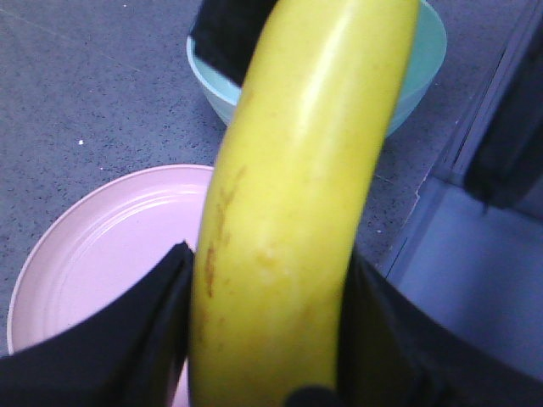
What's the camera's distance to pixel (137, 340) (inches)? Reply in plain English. The distance from the camera to pixel (137, 340) is 2.8 inches.
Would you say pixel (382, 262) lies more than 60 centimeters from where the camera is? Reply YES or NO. NO.
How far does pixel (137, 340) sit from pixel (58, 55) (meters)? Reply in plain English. The estimated distance from pixel (137, 340) to pixel (58, 55) is 0.518 meters.
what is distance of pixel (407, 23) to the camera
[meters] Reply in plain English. Measured from the camera, pixel (407, 23) is 0.094 meters away.
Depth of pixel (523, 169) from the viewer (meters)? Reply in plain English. Measured from the camera, pixel (523, 169) is 0.078 meters away.
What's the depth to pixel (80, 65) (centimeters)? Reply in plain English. Along the camera's viewing axis, pixel (80, 65) is 48.2 centimeters out.
